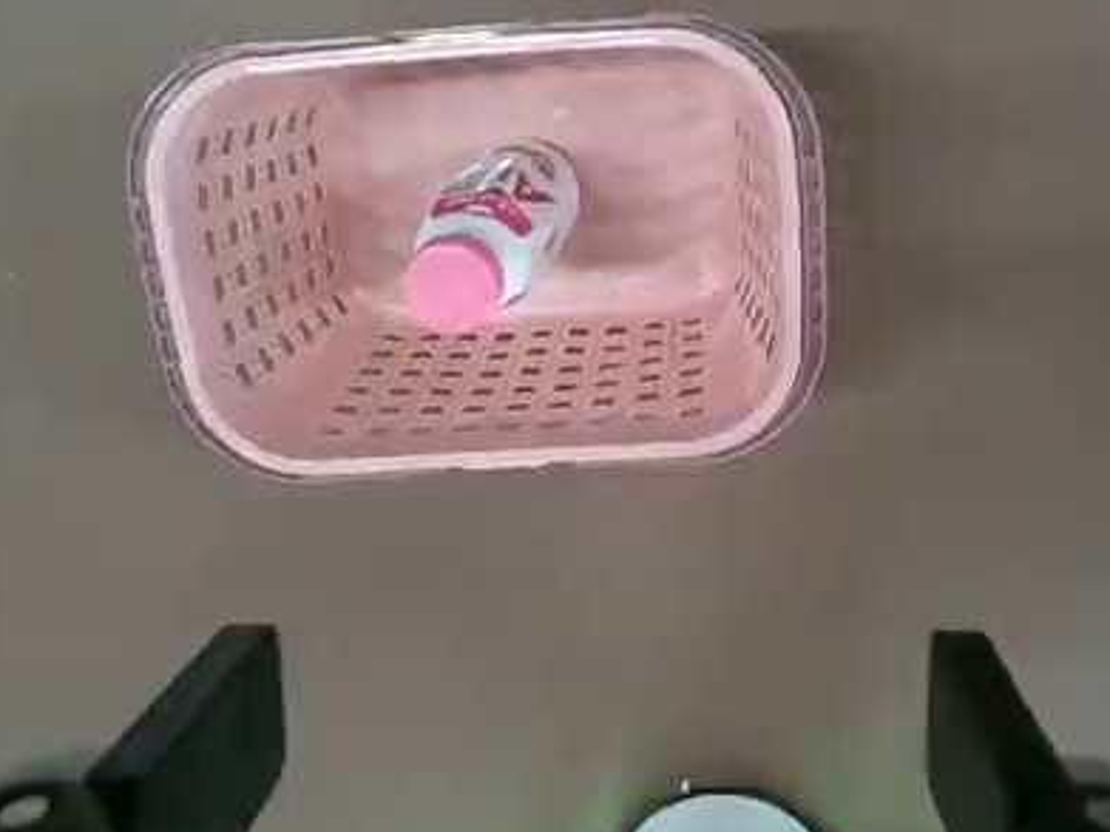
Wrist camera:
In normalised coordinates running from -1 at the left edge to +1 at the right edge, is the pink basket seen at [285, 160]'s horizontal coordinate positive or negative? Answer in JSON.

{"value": "negative"}

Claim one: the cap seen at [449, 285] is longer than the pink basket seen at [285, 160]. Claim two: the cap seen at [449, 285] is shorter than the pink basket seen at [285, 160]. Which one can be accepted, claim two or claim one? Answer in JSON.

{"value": "claim two"}

